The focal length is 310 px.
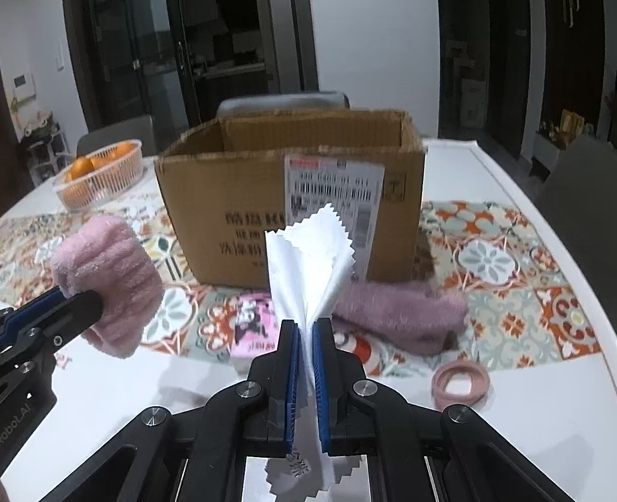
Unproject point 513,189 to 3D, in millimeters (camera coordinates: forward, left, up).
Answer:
(441, -353, 104)

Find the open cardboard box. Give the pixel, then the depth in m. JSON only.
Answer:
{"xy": [249, 196], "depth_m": 0.246}

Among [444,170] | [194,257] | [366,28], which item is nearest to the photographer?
[194,257]

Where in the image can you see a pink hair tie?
(461, 383)

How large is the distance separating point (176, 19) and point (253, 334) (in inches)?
69.59

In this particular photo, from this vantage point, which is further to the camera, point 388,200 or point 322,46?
point 322,46

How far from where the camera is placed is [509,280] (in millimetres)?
293

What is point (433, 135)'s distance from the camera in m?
1.385

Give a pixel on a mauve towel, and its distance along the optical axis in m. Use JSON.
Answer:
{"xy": [400, 307], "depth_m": 0.231}

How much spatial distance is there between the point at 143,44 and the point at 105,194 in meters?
1.429

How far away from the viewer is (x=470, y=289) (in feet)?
0.960

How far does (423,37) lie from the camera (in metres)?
1.095

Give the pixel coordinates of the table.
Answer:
(551, 428)

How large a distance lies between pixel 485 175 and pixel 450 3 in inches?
145.60

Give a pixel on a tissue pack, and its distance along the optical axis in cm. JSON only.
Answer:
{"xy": [255, 322], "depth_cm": 25.3}

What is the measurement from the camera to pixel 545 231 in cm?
34.6

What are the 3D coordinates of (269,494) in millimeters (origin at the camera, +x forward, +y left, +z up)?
(162, 25, -166)

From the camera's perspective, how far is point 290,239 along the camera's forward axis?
0.538 feet

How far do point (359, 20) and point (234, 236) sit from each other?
4.397ft

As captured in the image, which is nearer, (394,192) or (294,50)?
(394,192)

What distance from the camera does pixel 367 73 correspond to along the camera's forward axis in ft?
4.114

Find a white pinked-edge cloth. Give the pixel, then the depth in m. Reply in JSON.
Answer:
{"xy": [312, 262], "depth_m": 0.149}

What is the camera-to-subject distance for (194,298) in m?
0.322
